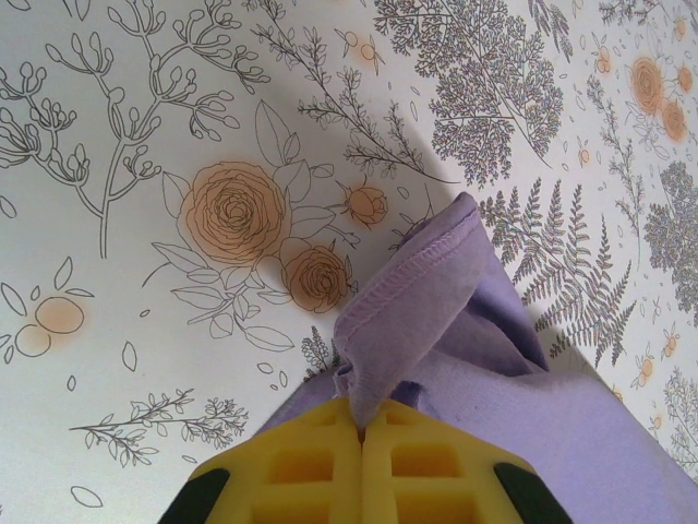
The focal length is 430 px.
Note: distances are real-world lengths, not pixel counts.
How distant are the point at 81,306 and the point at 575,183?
26.0cm

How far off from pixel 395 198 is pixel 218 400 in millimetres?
111

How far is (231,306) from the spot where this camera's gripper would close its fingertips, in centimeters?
8.1

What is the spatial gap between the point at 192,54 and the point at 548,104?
19.5cm

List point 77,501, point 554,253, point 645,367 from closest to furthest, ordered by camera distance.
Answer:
point 77,501 → point 554,253 → point 645,367

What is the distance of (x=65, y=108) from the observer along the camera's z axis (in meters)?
0.132

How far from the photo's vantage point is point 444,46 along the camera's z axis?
0.207 meters

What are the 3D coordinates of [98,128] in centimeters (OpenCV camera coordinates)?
(-8.3, -4.4, 13.7)

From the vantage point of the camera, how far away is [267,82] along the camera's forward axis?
0.537 feet

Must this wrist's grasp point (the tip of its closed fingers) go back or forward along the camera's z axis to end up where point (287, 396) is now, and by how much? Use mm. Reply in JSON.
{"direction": "forward", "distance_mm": 73}

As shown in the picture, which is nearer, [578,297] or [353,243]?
[353,243]

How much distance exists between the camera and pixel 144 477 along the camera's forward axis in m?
0.143

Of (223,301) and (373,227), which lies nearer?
(223,301)

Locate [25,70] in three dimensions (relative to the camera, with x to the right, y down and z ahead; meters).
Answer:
(-0.099, -0.058, 0.128)

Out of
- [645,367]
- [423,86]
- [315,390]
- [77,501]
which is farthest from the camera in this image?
[645,367]

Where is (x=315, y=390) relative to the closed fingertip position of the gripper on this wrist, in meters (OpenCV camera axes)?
(-0.017, 0.017, 0.076)

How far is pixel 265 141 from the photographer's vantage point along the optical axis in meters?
0.163

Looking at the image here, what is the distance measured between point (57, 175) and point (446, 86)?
0.553 ft

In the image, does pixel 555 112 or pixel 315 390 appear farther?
pixel 555 112

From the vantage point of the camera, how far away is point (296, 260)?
169mm

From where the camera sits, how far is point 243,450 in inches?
2.75

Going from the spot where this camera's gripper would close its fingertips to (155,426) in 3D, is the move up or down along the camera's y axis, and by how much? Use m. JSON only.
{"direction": "down", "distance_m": 0.022}

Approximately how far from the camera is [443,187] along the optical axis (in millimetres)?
206

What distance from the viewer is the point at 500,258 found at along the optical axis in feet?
0.734

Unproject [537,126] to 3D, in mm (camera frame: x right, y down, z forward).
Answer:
(104, -77, 239)

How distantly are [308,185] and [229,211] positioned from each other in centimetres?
3.4

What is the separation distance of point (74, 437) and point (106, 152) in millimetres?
92
